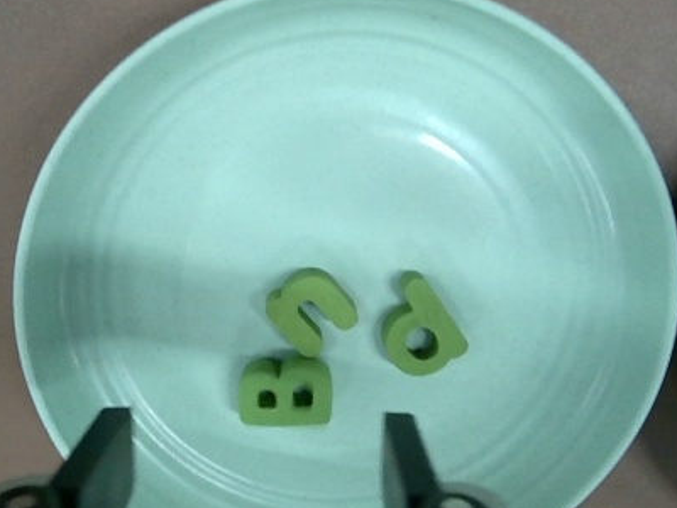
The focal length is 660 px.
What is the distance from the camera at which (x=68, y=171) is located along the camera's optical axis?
0.178 m

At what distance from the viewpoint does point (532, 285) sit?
0.708 feet

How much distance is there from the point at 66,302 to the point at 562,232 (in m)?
0.154

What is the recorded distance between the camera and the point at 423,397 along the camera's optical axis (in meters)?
0.227

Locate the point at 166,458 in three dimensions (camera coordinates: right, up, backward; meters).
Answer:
(-0.057, -0.068, -0.219)

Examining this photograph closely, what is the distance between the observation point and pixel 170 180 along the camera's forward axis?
196 millimetres

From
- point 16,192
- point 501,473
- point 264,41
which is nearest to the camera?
point 264,41

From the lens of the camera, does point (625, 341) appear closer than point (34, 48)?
No

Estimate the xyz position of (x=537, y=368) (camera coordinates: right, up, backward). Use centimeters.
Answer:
(6.5, -3.7, -22.2)

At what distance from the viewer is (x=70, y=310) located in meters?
0.197

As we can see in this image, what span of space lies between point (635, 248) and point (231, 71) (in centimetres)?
12.9

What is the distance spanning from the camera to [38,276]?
0.608ft

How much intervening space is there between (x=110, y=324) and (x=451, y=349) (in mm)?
108

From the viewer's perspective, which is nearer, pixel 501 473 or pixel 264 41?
pixel 264 41

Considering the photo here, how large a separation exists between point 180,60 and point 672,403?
0.205 metres

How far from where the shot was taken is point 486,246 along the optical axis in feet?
0.697

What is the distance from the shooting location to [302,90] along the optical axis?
0.191 meters

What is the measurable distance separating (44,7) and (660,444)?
0.840 ft

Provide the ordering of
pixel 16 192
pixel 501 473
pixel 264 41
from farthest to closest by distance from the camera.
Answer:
pixel 501 473
pixel 16 192
pixel 264 41

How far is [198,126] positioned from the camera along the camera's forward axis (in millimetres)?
191

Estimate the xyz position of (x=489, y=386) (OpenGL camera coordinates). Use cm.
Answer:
(5.0, -4.4, -22.6)

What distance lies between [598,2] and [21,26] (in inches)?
6.86

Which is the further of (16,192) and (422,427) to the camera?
(422,427)
